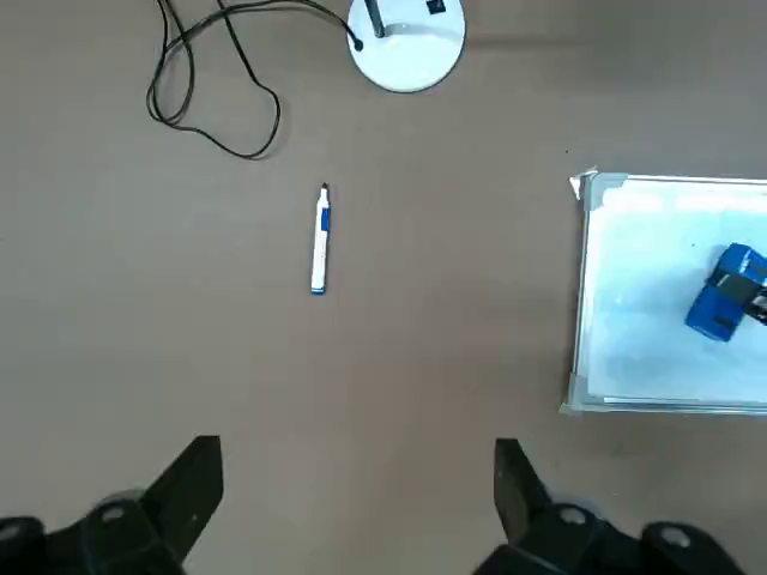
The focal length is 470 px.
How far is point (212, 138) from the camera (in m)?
0.566
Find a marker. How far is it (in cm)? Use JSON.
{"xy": [324, 204], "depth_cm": 56.8}
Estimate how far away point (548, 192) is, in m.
0.569
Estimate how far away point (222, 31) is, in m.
0.554
